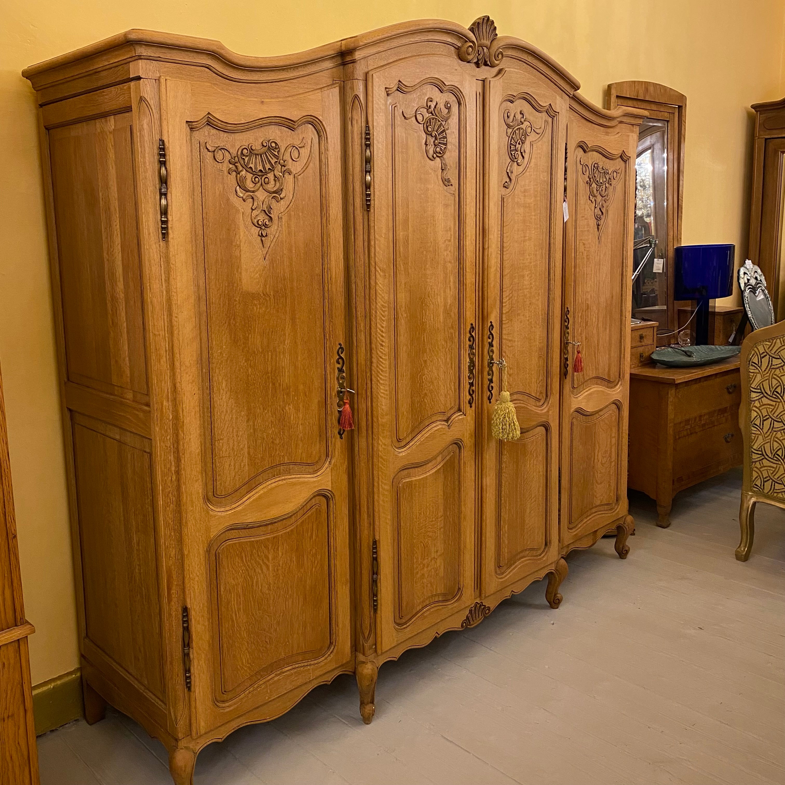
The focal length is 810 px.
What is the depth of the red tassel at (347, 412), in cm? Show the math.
Endpoints: (344, 397), (347, 430)
Actual size ≈ 8.4 cm
Size in the image = √((347 − 344)² + (430 − 397)²) = 33 px
Depth = focal length × actual size ÷ size in the image = 810 × 8.4 ÷ 33 = 206.2 cm
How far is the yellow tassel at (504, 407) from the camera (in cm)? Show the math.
Endpoints: (505, 359), (504, 440)
Actual size ≈ 24.4 cm
Size in the image = √((505 − 504)² + (440 − 359)²) = 81 px
Depth = focal length × actual size ÷ size in the image = 810 × 24.4 ÷ 81 = 244.0 cm
